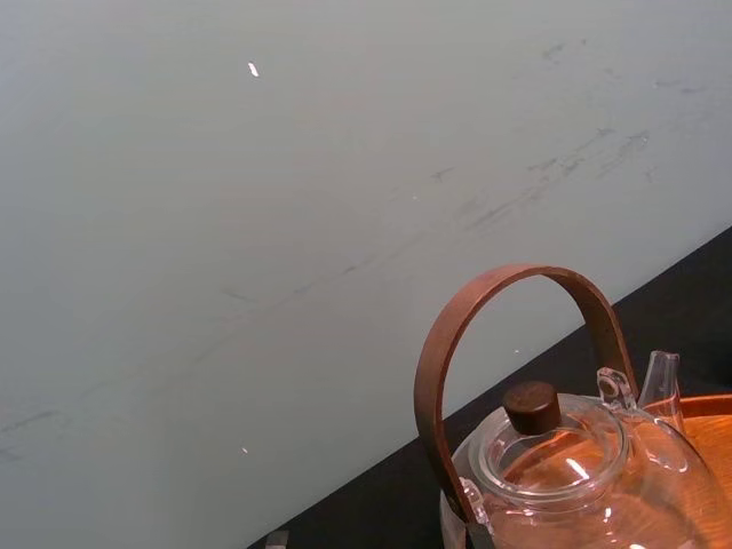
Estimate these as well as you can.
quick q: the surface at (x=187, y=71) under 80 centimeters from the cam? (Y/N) Y
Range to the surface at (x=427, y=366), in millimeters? approximately 191 millimeters
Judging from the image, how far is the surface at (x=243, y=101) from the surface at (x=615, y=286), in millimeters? approximately 428 millimeters
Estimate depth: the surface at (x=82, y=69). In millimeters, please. approximately 338 millimeters
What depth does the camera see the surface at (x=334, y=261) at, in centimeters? approximately 41.3 centimeters
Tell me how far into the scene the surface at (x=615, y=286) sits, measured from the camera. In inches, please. approximately 19.7 inches
